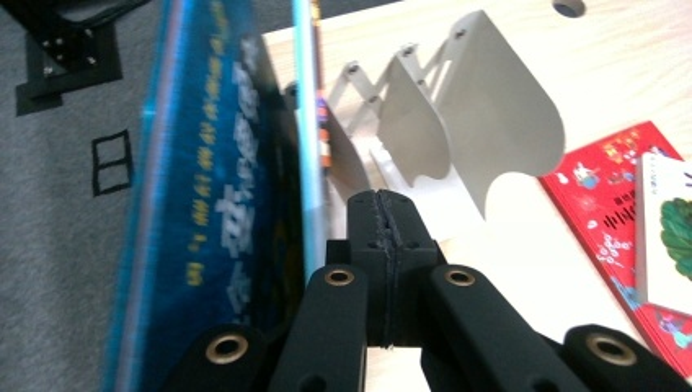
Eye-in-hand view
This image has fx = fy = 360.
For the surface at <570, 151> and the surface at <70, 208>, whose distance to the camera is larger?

the surface at <70, 208>

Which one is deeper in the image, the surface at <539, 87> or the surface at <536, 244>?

the surface at <536, 244>

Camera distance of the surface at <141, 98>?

118.5 cm

